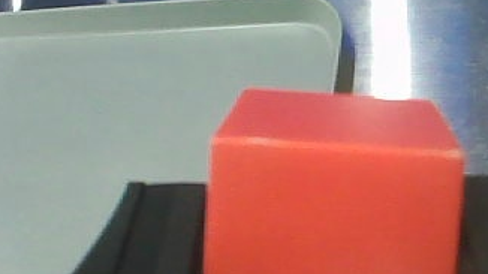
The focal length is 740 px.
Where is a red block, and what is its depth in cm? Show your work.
Position in the image: (336, 241)
Edges: (205, 233), (458, 247)
Size in pixels = sqrt((458 - 205)**2 + (247 - 233)**2) = 253 px
Actual size ~ 3.4 cm
Depth = focal length * actual size / size in pixels = 740 * 3.4 / 253 = 9.9 cm
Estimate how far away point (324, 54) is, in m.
0.393
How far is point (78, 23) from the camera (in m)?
0.450
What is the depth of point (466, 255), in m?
0.102
